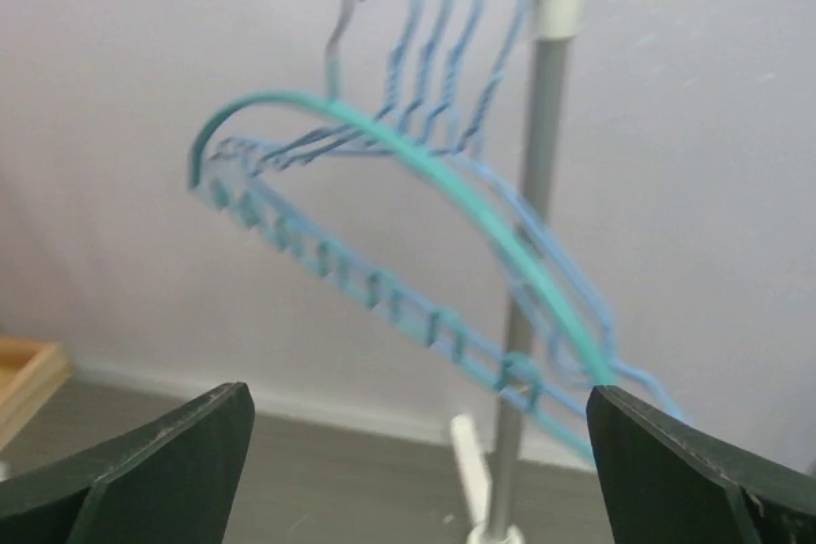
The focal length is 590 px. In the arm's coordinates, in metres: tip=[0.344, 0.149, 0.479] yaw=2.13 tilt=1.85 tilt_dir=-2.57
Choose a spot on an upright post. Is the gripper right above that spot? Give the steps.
Upright post: pixel (534, 197)
Going straight down, the gripper lands: below the picture
Gap right in the picture ≈ 0.075 m
Gap up in the picture ≈ 0.235 m
Picture right, in the arm's axes = (cos(yaw), sin(yaw)) = (cos(2.13), sin(2.13)) = (-0.531, 0.848)
Picture up, in the arm's axes = (-sin(yaw), cos(yaw)) = (-0.848, -0.531)
Move = gap right × picture right + gap up × picture up = 0.075 × (-0.531, 0.848) + 0.235 × (-0.848, -0.531) = (-0.239, -0.061) m
New position = tip + move = (0.344, 0.149) + (-0.239, -0.061) = (0.105, 0.088) m
Length of the move = √((-0.239)² + (-0.061)²) = 0.247 m
Lined up (within 0.02 m)? 0.247 ≥ 0.02, so no
